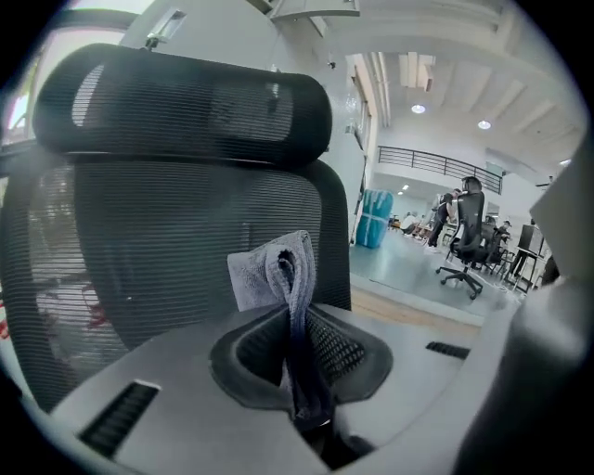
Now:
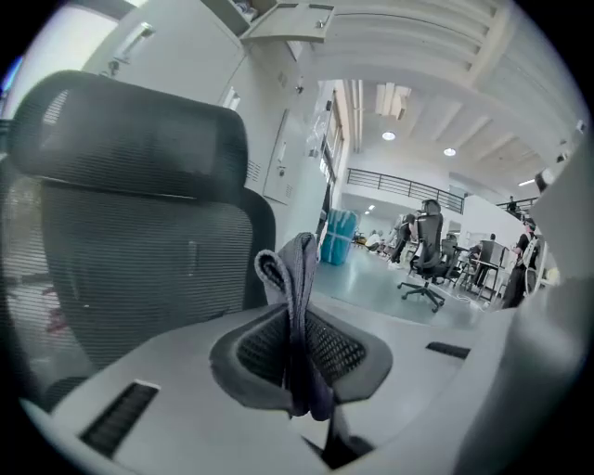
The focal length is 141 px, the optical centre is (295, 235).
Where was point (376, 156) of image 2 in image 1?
[406, 131]
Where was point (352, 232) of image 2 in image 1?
[388, 213]
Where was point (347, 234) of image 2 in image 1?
[384, 215]
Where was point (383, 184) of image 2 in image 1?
[417, 161]
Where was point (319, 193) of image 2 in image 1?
[358, 172]
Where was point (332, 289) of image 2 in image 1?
[369, 273]
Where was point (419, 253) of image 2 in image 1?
[460, 235]
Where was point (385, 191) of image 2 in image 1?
[419, 169]
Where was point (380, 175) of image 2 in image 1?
[413, 152]
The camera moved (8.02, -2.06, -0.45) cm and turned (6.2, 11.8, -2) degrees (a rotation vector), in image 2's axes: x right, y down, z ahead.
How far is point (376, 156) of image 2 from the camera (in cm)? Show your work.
In image 1: (406, 131)
Lens distortion: too large to triangulate
Estimated depth: about 541.3 cm
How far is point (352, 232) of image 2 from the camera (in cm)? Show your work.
In image 1: (388, 213)
Lens distortion: too large to triangulate
Estimated depth: about 225.3 cm
